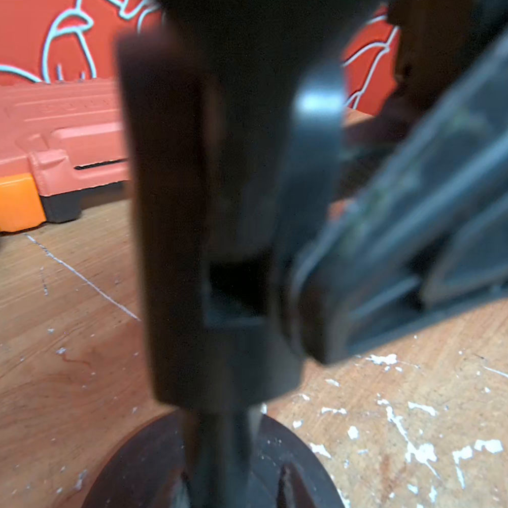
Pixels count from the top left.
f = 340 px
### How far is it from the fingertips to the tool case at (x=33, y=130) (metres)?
0.314 metres

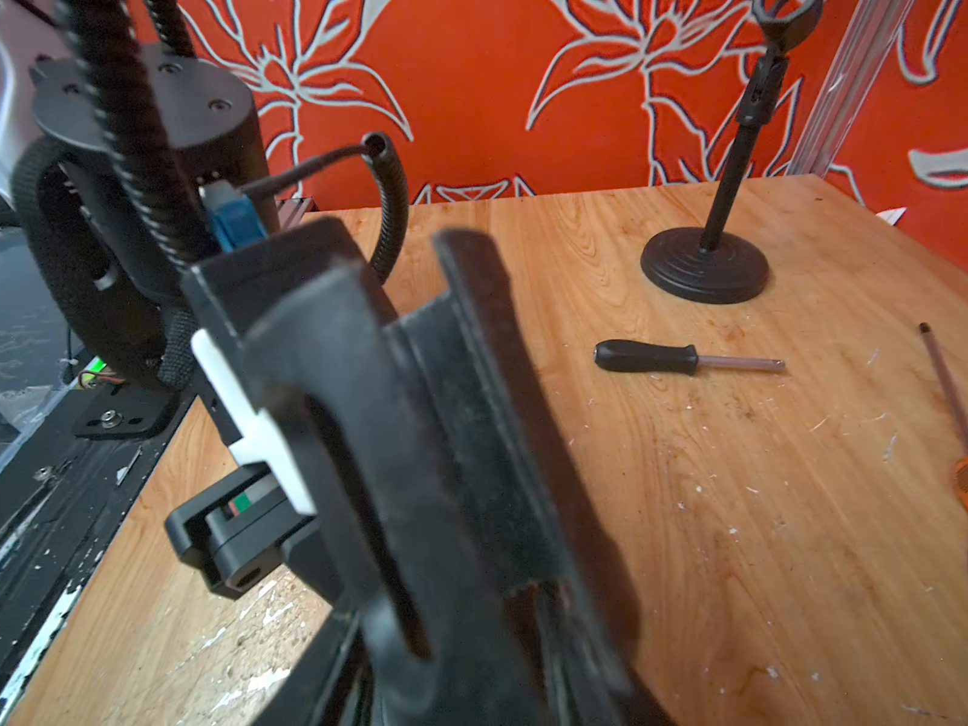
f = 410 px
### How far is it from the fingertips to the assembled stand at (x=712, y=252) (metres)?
0.425 metres

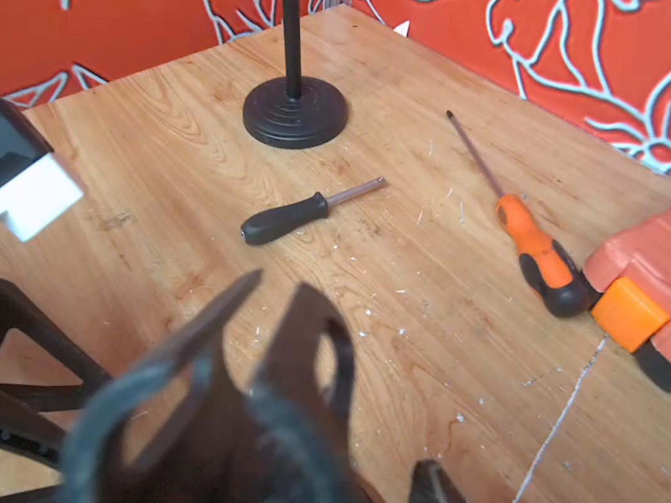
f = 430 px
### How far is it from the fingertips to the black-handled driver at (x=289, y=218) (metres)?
0.276 metres

